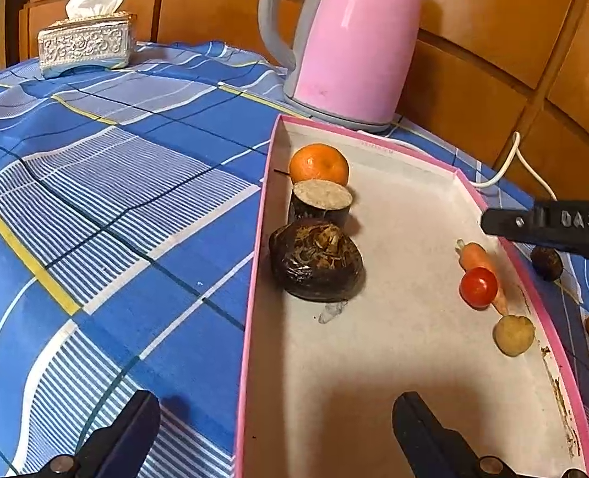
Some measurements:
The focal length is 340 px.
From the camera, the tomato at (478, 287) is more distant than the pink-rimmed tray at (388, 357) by 37 mm.
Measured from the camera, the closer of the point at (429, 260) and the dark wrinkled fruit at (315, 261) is the dark wrinkled fruit at (315, 261).
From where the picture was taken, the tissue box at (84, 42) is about 421 mm away.
